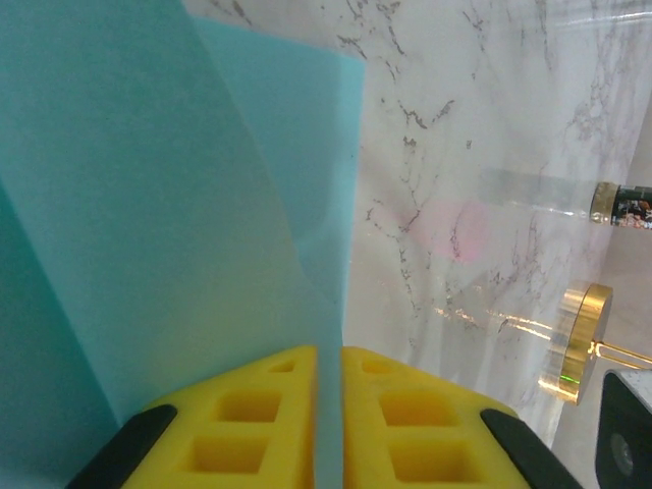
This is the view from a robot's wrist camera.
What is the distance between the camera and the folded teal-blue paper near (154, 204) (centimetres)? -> 6.1cm
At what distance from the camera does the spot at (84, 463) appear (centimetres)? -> 6.1cm
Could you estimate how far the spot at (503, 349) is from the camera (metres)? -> 0.239m
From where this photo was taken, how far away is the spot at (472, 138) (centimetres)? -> 14.0cm
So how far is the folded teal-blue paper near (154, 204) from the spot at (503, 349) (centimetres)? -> 23.3cm
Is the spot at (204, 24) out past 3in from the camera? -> no
